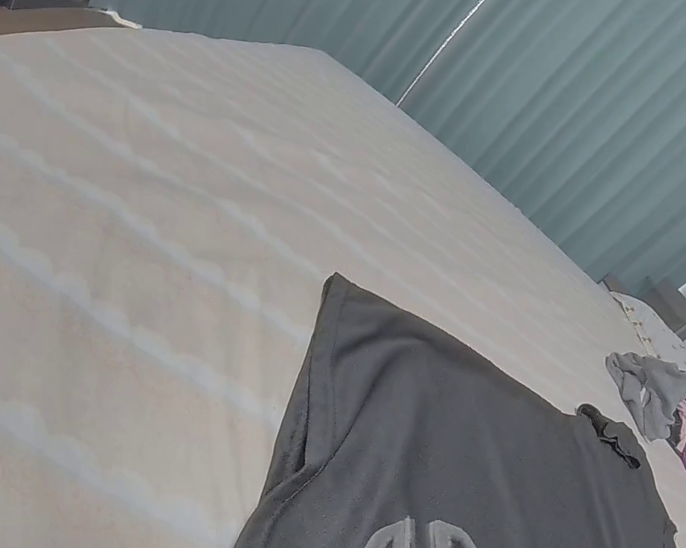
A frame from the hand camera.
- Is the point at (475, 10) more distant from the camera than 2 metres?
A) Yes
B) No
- B)
